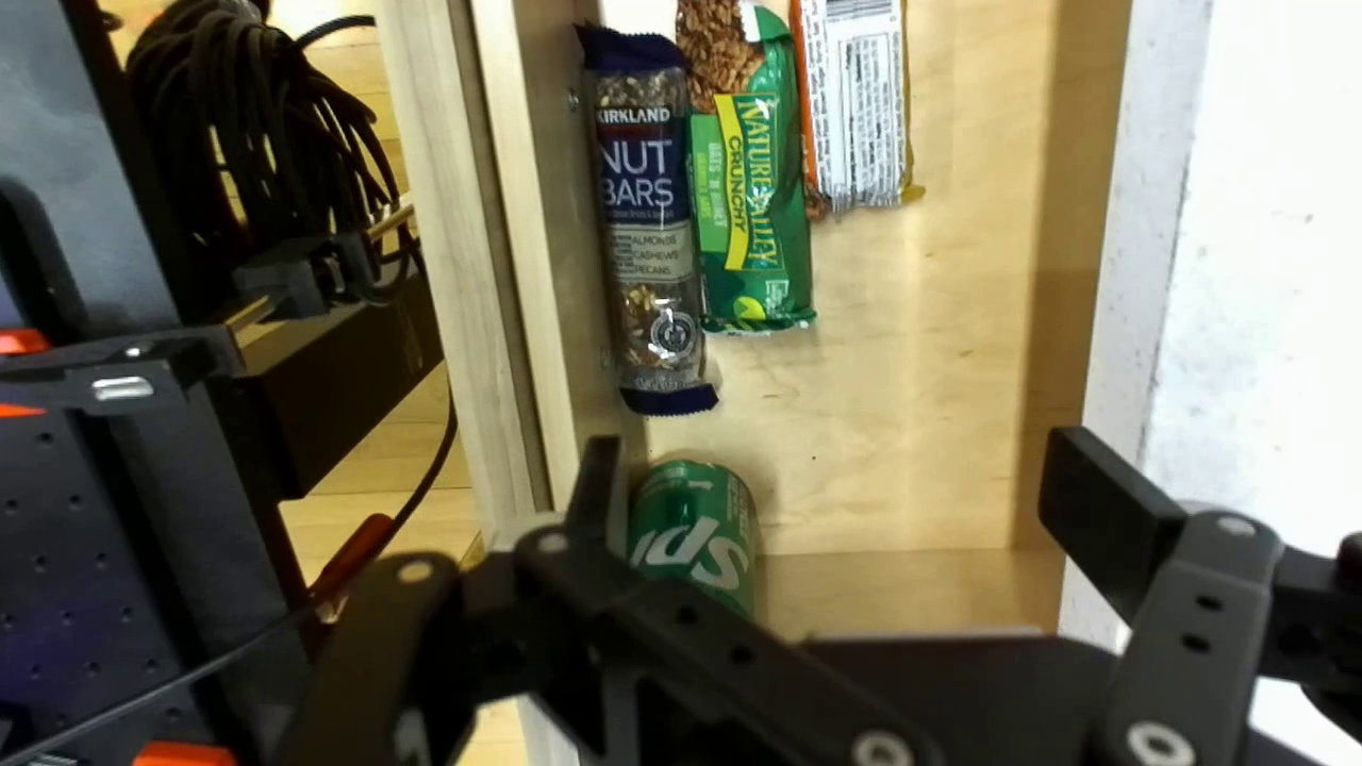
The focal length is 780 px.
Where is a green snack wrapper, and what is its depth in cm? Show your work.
Position in the image: (745, 136)
Endpoints: (693, 175), (801, 166)
Apparent span = sqrt((801 - 693)**2 + (175 - 166)**2) = 108 px
Real span ~ 4.0 cm
Depth = focal length * real span / apparent span = 780 * 4.0 / 108 = 28.9 cm
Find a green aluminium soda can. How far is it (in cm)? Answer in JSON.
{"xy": [693, 501], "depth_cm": 32.9}
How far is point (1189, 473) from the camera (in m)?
0.188
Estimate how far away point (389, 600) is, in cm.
10.0
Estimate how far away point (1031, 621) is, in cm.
33.2
